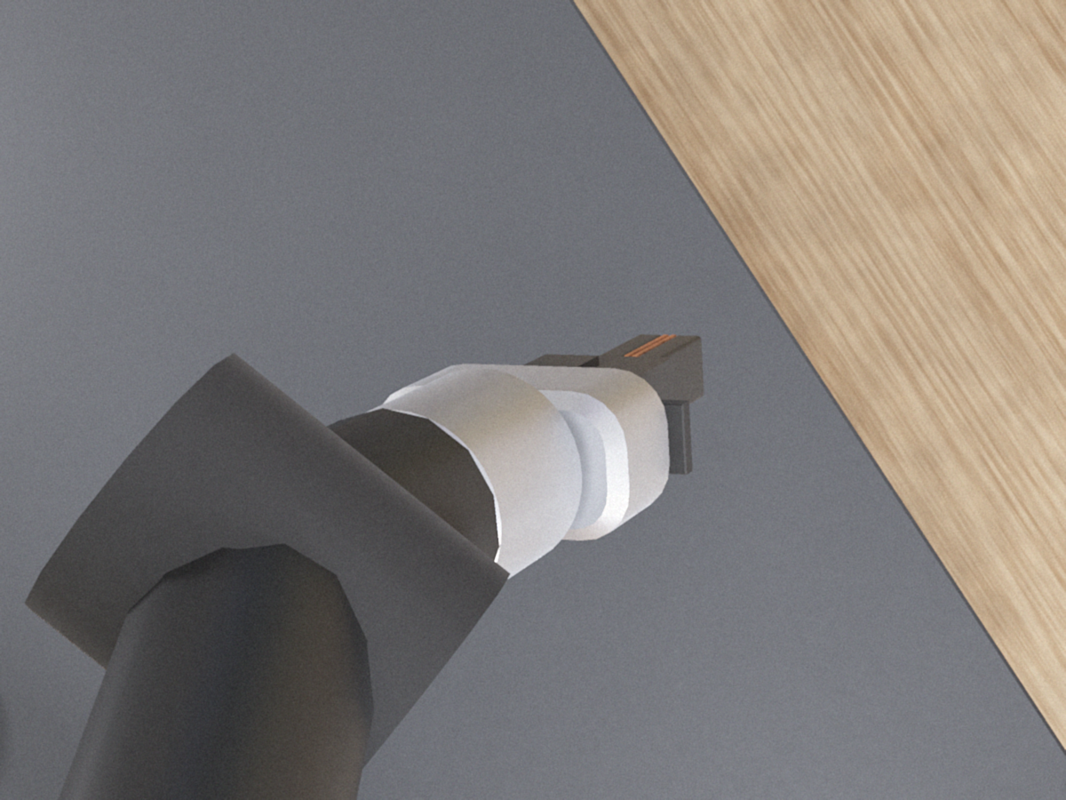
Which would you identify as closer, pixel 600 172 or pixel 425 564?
pixel 425 564

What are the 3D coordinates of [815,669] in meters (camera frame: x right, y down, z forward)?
(0.137, 0.131, 1.168)

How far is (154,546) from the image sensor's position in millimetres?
583

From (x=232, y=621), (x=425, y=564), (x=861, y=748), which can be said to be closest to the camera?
(x=232, y=621)

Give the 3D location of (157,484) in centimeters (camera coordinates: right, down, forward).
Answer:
(-9.1, 2.0, 58.3)

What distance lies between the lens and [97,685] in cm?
116.8

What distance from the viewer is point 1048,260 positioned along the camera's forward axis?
2.106 meters

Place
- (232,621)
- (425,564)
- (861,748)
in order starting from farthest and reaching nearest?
(861,748) → (425,564) → (232,621)

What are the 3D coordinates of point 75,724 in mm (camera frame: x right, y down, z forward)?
(-222, 157, 1168)

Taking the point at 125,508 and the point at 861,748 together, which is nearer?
the point at 125,508

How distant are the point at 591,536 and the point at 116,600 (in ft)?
0.624

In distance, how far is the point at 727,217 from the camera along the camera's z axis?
2.106 meters

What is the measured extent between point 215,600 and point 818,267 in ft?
5.198

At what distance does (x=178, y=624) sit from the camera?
558mm

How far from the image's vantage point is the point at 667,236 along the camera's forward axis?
3.833 ft

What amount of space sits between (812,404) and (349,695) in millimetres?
636

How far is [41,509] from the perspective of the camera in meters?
1.168

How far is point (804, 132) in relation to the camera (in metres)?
2.106

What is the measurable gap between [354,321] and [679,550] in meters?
0.193

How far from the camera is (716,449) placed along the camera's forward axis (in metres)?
1.168

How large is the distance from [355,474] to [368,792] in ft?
1.924

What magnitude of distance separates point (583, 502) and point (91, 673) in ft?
1.653
